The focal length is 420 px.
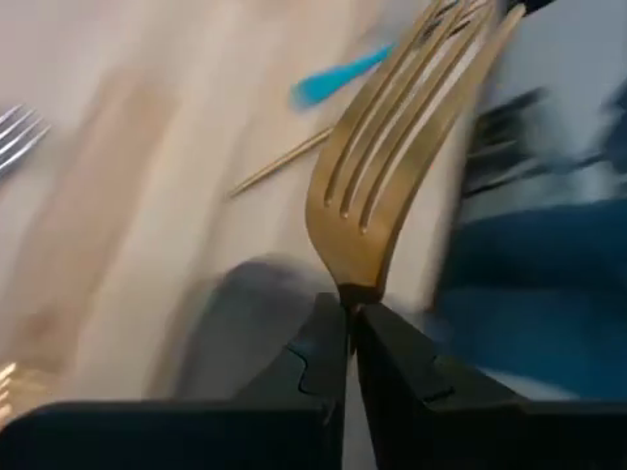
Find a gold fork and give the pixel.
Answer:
[393, 156]

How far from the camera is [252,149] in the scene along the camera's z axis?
0.277m

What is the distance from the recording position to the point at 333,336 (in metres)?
0.079

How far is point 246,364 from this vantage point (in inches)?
10.50

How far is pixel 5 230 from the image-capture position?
21.2cm

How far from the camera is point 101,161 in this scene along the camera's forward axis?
23.4 cm

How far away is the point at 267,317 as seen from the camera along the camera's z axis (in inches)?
10.83

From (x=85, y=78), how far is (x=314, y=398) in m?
0.241

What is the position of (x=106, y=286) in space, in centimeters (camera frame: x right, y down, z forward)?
(-11.4, 2.9, 23.2)

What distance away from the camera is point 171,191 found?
25.1 centimetres

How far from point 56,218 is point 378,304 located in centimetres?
19.7

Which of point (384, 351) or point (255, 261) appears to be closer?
point (384, 351)

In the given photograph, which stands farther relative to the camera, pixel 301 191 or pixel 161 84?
pixel 301 191

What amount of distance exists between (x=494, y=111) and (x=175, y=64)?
10.66 inches

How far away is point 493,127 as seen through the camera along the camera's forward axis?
14.03 inches

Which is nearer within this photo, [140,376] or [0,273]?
[0,273]

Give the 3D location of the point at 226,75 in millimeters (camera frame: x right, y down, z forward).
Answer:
(-55, -102, 270)
